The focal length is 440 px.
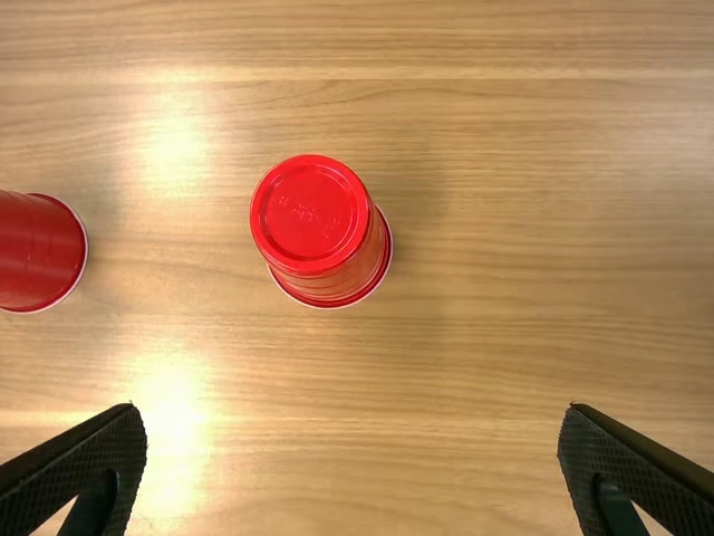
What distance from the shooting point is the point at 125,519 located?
0.293ft

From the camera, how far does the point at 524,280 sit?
329mm

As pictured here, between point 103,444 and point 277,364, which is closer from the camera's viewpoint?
point 103,444

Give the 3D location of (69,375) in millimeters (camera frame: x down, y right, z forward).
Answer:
(82, -217, 333)

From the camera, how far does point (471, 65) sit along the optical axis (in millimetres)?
347

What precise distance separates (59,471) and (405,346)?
27.3cm

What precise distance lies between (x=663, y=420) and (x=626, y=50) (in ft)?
0.95

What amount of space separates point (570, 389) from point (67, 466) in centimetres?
33.1

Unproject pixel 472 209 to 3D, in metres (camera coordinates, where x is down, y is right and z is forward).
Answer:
(-0.047, 0.095, 0.335)

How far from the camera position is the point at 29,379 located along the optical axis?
0.33 m

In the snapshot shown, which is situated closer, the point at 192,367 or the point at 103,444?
the point at 103,444

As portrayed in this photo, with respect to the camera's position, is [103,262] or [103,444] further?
[103,262]

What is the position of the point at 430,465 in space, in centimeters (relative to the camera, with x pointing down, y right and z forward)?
(14.4, 5.9, 31.7)

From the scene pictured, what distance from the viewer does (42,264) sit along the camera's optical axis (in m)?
0.31

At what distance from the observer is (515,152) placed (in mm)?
339

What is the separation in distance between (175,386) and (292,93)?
0.25 m

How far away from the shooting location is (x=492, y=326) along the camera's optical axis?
0.33 metres

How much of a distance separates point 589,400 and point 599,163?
182mm

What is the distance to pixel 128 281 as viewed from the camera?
339 mm

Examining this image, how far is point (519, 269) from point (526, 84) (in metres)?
0.15

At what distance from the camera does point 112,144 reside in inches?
13.81
